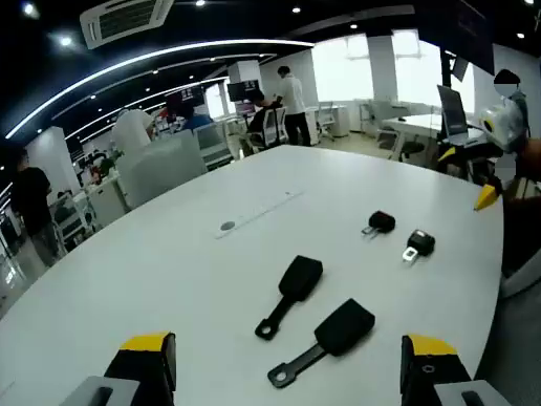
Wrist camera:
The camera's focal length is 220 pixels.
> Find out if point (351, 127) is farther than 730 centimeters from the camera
no
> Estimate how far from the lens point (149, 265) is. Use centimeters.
The depth is 48.6 centimeters.
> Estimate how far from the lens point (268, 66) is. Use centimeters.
Somewhere near 581.6 centimeters.
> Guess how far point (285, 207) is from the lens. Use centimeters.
Roughly 57.7 centimeters.
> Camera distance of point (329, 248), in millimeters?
Maybe 401 millimeters.
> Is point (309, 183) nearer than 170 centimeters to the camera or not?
yes
